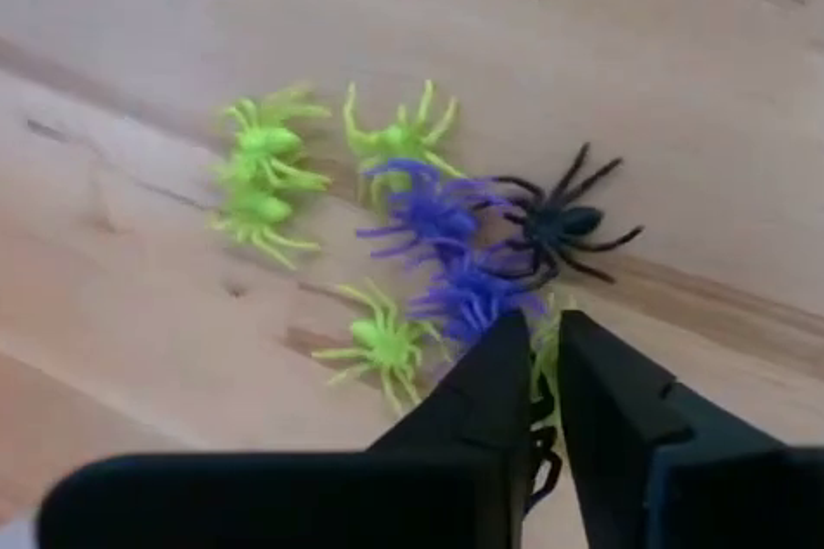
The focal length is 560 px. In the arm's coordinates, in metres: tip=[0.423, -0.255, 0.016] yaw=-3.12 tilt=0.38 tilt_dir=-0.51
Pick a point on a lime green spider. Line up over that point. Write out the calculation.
Lime green spider: pixel (544, 347)
Spot straight below the gripper: (566, 310)
Error right in the picture ≈ -0.003 m
Error up in the picture ≈ -0.007 m
Picture right, in the arm's axes = (cos(yaw), sin(yaw)) = (cos(-3.12), sin(-3.12)) = (-1.000, -0.022)
Picture up, in the arm's axes = (-sin(yaw), cos(yaw)) = (0.022, -1.000)
Move = error right × picture right + error up × picture up = -0.003 × (-1.000, -0.022) + (-0.007) × (0.022, -1.000) = (0.003, 0.007) m
New position = tip + move = (0.423, -0.255) + (0.003, 0.007) = (0.426, -0.248) m
Length of the move = √(0.003² + 0.007²) = 0.008 m
Lined up to begin with (within 0.02 m)? 0.008 < 0.02, so yes
